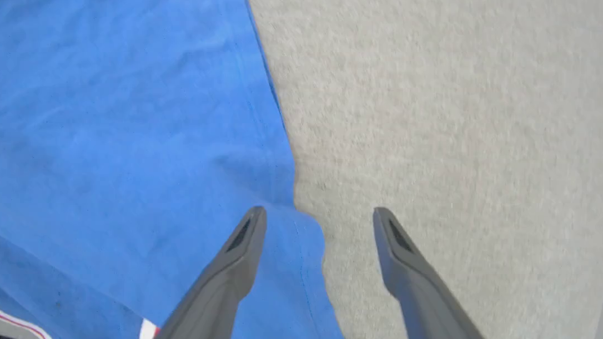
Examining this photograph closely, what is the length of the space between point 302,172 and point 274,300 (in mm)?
90

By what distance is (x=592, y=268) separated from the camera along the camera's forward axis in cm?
21.0

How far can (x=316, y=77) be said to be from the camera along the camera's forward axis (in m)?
0.199

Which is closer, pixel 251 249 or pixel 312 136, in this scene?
pixel 251 249

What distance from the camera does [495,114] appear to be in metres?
0.209

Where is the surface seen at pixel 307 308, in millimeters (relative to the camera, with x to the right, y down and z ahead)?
(5, 99, 192)

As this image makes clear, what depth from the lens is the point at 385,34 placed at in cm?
20.8

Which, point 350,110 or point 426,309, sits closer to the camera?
point 426,309

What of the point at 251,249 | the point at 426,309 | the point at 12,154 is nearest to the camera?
the point at 426,309

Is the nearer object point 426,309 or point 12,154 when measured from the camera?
point 426,309

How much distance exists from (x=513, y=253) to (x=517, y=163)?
7.3 cm

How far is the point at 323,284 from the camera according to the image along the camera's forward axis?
195 mm

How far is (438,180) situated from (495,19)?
5.92 inches

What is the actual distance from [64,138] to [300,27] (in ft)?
0.585

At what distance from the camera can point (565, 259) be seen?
8.20 inches

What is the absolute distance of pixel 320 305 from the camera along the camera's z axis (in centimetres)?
19.6

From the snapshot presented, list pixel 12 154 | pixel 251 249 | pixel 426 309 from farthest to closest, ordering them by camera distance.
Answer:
pixel 12 154 > pixel 251 249 > pixel 426 309

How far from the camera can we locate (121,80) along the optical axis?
0.630 feet

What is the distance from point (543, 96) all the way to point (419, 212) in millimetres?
153

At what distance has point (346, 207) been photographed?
195 millimetres

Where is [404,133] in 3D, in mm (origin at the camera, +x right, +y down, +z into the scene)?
(77, -26, 200)

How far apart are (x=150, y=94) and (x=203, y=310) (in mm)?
171

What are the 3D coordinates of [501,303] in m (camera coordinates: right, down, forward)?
(0.160, 0.107, 0.201)
